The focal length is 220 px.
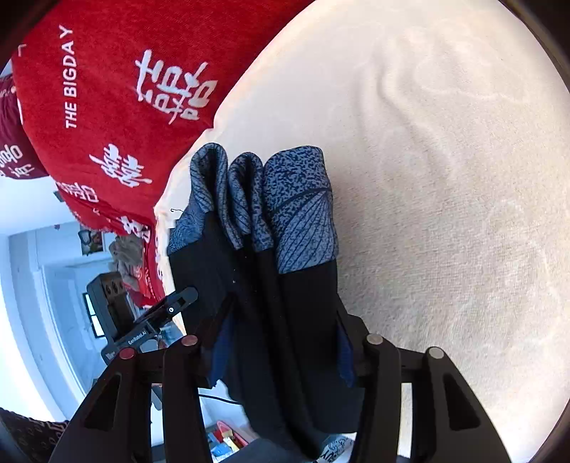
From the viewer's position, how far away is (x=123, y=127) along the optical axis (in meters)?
0.311

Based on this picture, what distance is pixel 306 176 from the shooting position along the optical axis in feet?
0.303

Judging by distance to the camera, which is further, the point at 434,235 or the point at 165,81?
the point at 165,81

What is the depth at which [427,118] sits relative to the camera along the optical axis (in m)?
0.084

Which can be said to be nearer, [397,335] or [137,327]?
[397,335]

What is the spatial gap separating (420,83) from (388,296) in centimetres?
12.7

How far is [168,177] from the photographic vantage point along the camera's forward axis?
1.737ft

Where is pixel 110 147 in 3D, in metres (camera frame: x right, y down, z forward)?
(-0.396, -0.221, 0.360)

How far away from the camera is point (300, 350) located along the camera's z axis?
86mm

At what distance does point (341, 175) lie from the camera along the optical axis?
0.442 ft

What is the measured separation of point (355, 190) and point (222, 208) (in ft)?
0.267

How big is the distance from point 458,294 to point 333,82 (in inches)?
6.41

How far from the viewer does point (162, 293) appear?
82.2 cm

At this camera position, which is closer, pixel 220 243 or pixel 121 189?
pixel 220 243

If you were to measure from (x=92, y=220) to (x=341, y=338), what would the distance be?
1488 mm

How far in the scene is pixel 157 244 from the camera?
2.515 feet

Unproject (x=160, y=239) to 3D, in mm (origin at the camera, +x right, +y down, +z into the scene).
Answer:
(-406, -9, 664)

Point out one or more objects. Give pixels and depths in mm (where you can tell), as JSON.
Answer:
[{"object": "room floor", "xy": [36, 285]}, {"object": "pants", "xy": [303, 285], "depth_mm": 88}]
